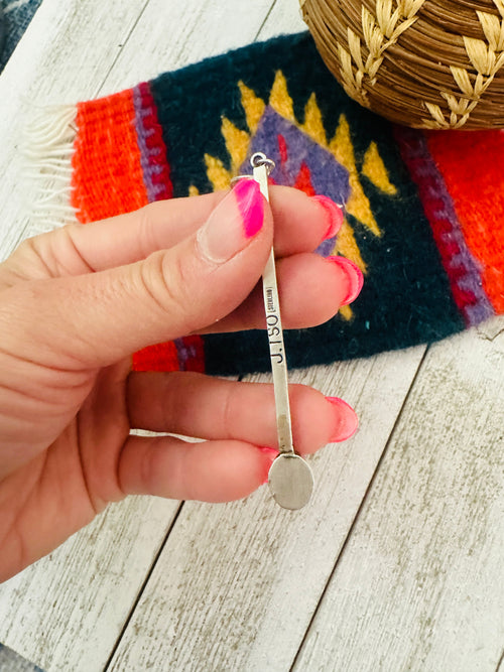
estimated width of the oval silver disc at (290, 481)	1 cm
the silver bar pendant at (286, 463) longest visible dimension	8 cm
